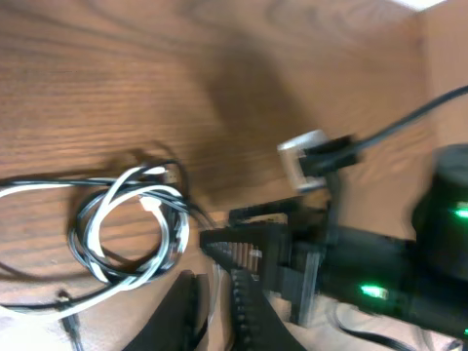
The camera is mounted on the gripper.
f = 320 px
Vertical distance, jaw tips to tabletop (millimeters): 199
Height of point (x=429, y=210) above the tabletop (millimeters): 208
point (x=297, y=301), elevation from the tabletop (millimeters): 137
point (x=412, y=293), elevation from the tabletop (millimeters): 191
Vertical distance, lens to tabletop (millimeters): 276
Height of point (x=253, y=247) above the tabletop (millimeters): 107
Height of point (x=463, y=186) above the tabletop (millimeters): 226
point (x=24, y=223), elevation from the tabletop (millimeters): 0
